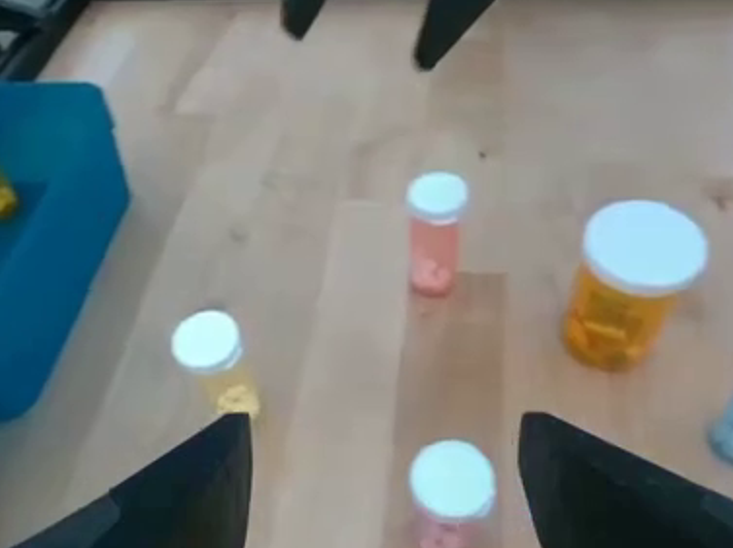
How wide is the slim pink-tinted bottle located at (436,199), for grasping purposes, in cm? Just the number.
2.2
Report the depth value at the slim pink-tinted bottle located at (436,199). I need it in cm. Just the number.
27.3
